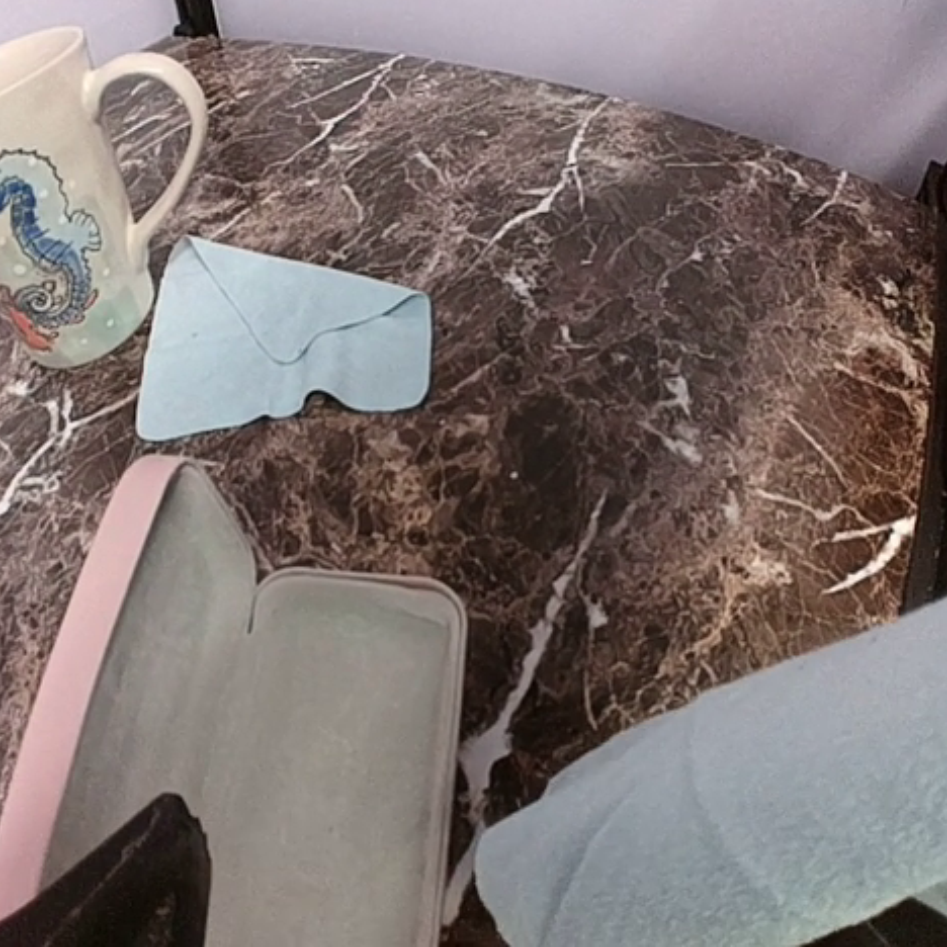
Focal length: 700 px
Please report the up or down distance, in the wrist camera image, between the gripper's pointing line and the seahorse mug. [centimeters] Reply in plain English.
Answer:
A correction of 9.0 centimetres up.
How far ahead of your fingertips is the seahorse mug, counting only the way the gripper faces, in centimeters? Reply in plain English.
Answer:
That'd be 17.9 centimetres.
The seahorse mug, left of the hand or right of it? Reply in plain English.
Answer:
From what I can see, left.
